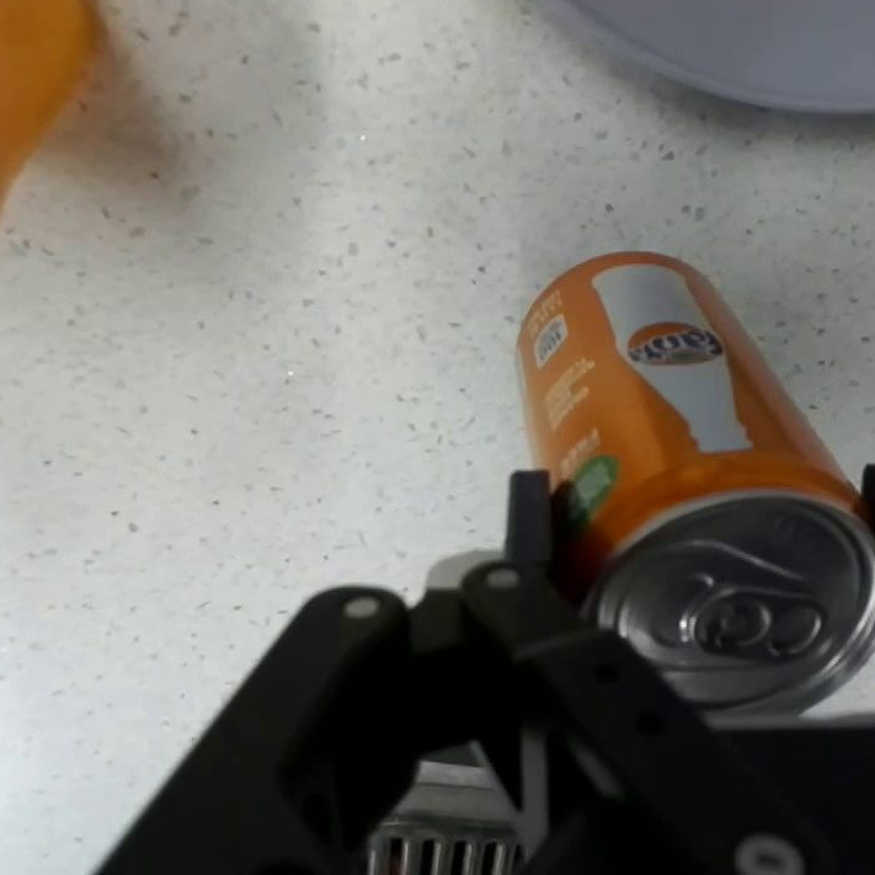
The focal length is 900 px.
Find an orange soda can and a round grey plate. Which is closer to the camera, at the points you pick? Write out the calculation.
Orange soda can: pixel (719, 556), depth ≈ 14.6 cm
Round grey plate: pixel (785, 48), depth ≈ 22.7 cm
Depths: 14.6 < 22.7
Answer: orange soda can
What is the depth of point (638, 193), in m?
0.25
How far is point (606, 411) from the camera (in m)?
0.17
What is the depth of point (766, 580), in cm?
14.9
